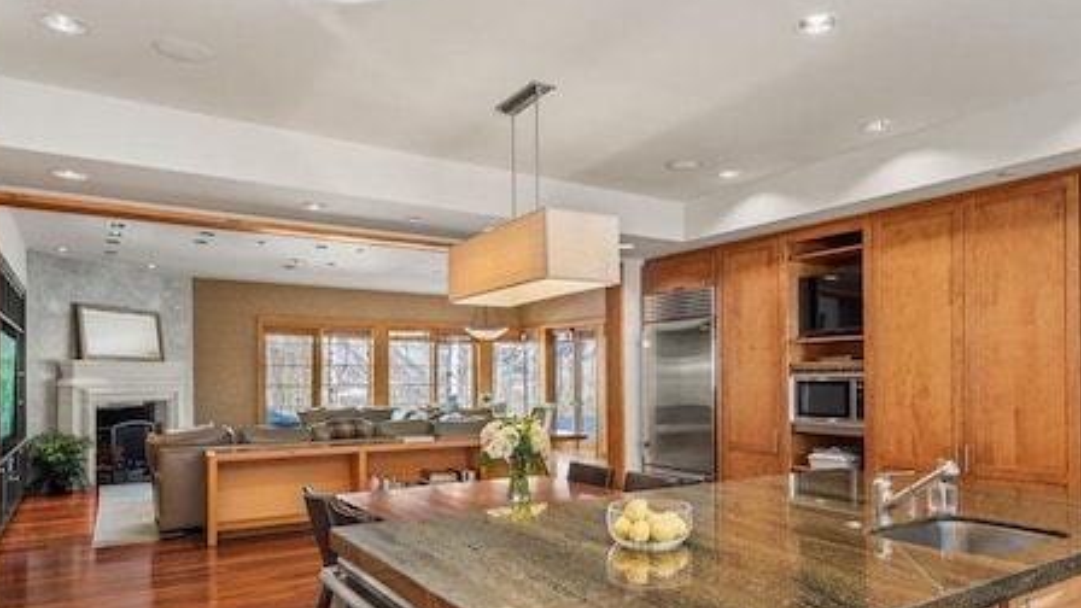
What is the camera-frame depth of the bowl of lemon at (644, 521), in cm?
198.1
